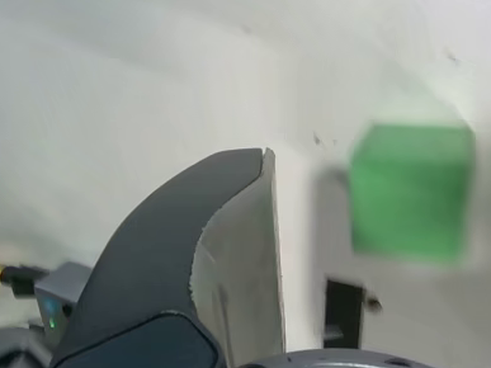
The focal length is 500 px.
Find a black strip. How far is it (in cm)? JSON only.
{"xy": [344, 312], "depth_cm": 25.5}
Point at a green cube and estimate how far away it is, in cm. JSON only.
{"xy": [414, 194], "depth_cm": 17.1}
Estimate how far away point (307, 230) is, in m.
0.243
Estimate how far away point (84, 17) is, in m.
0.240
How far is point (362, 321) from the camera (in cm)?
25.3
